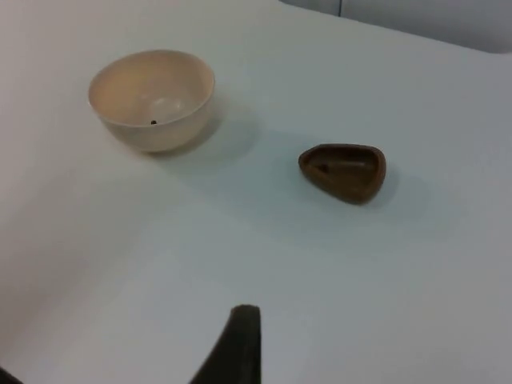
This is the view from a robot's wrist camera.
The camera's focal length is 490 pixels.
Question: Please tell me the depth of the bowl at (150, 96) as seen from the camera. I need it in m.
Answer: The estimated depth of the bowl at (150, 96) from the camera is 0.633 m.

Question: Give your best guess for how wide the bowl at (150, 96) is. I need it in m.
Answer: To fit around the bowl at (150, 96), the fingers should spread 0.137 m.

